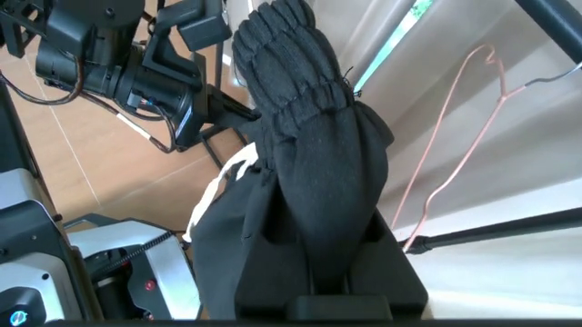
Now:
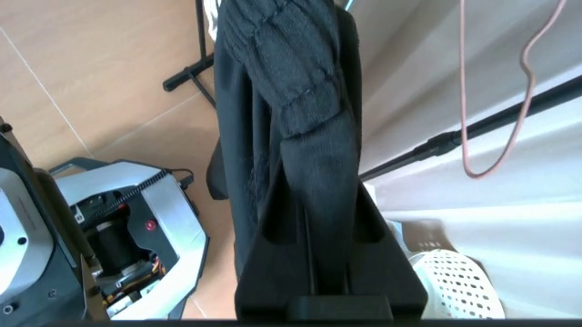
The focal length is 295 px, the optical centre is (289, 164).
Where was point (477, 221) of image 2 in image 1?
[460, 305]
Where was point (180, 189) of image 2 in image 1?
[182, 250]
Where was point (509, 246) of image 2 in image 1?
out of view
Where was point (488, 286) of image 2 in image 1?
out of view
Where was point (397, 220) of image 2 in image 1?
hidden
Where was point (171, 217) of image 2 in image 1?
[170, 278]
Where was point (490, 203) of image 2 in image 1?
[470, 290]
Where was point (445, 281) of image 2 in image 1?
out of view
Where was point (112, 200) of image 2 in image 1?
[117, 257]
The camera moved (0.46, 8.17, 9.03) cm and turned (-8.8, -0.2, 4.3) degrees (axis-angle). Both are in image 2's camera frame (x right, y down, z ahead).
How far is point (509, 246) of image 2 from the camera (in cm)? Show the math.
In image 1: out of view, so can't triangulate
Depth by eye ≈ 76.0 cm
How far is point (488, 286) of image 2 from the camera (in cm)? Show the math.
In image 1: out of view, so can't triangulate
Depth by eye ≈ 95.1 cm
